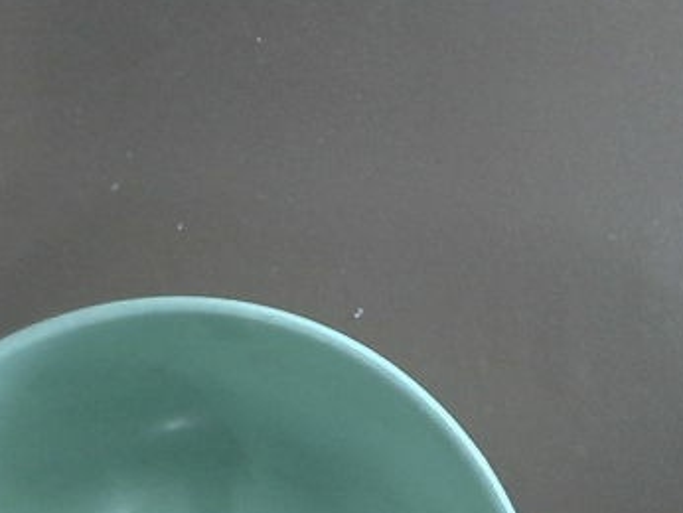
point <101, 146> vs point <301, 407> closest: Point <301, 407>
point <601, 462> depth (from camera): 0.220 meters
3D dist point <330, 154> to point <301, 407>: 0.066 meters
point <330, 154> camera range: 0.227 meters
point <75, 141> distance from viewpoint: 0.227 meters
Euclidean point <42, 38>–point <75, 141>: 0.028 meters
viewer distance to point <486, 46>: 0.231 meters
